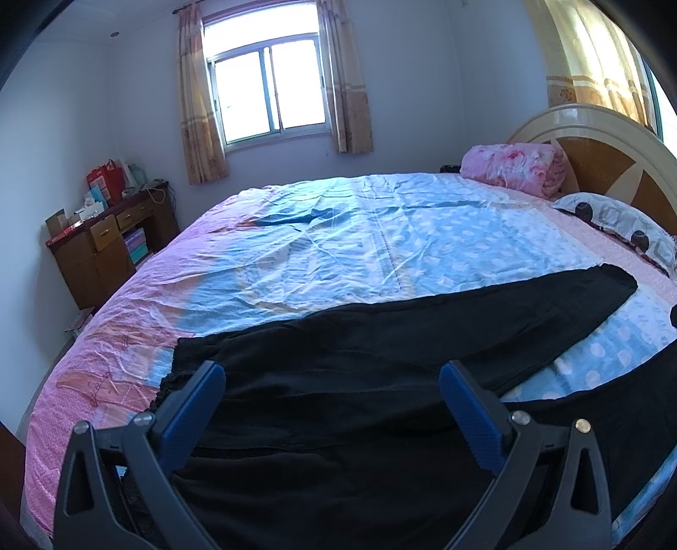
**Along the viewing direction, how far away is pixel (385, 379)?**
10.2 inches

**distance from camera to the bed at (322, 249)?**
21.2 inches

**pixel (339, 169) or pixel (542, 245) nearer to camera**
pixel (542, 245)

**I'd like the distance from the camera to pixel (389, 260).**
18.8 inches

**Pixel (155, 171) vs pixel (433, 321): is the first one nearer the camera?**
no

**I'm wondering how far pixel (339, 169) is from the bed at (322, 249).**
69.8 inches

**How far from the camera would you say pixel (217, 491) is?**
6.0 inches

**Pixel (217, 491) from pixel (385, 379), distance?**
7.9 inches

